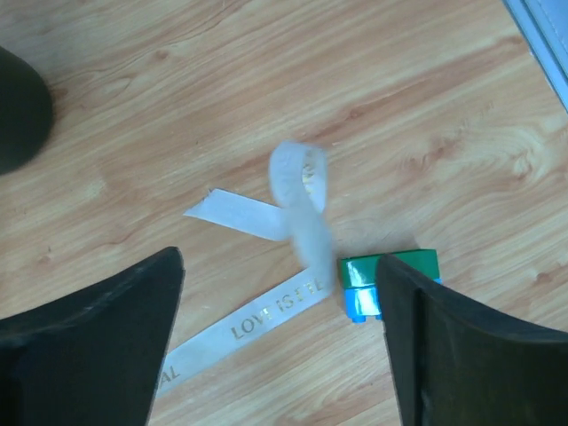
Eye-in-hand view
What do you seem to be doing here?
reaching to pick up a small item, perhaps the ribbon
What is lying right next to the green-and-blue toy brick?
a pale ribbon with printed words
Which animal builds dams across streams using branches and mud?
the beaver
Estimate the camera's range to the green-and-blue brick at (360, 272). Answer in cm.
24.9 cm
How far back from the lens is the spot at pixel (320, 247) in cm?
28.3 cm
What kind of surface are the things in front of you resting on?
They are on a light brown surface with a wood-grain look.
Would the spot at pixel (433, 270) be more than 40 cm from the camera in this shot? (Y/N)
N
